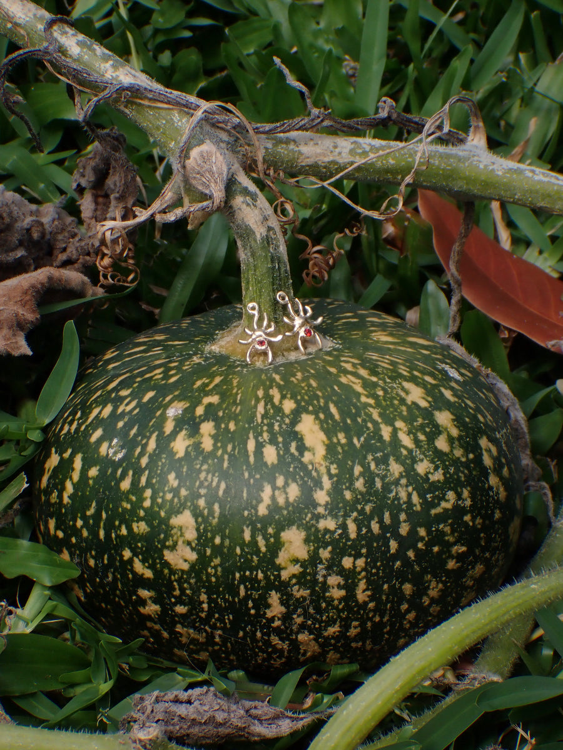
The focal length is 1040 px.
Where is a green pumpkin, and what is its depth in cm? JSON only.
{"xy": [282, 492], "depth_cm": 32.4}
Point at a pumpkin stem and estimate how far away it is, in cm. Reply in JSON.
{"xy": [251, 254], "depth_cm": 36.7}
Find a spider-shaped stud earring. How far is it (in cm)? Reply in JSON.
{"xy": [300, 322], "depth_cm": 37.0}
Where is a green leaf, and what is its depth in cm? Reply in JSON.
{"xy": [197, 267], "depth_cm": 45.4}
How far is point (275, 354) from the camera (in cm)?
36.7
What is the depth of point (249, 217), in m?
0.36
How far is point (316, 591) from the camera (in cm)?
32.6
